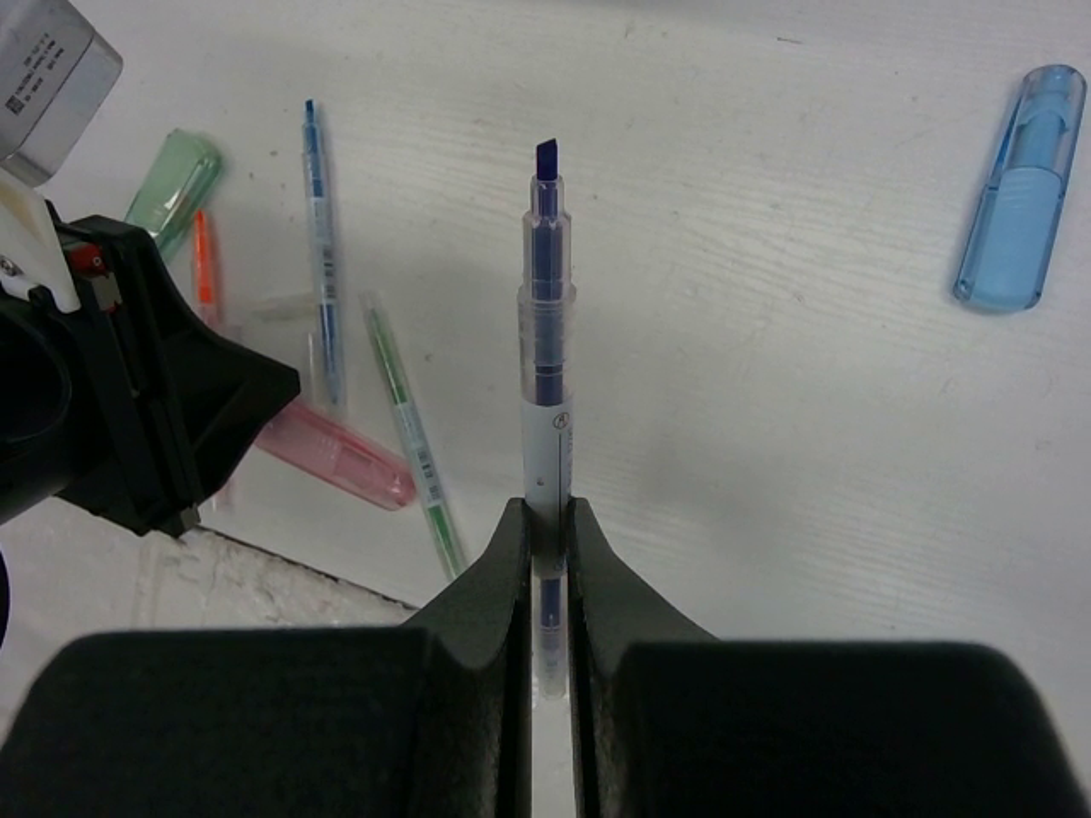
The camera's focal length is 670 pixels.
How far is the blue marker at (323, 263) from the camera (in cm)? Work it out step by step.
True size ≈ 14.0 cm
Endpoints: (311, 101), (335, 410)
Size in the image = sqrt((335 - 311)^2 + (410 - 101)^2) = 310 px
Depth = focal length * true size / size in the image = 670 * 14.0 / 310 = 30.3 cm
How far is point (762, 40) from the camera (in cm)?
25.8
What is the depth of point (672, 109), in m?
0.268
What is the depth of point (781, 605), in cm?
27.4
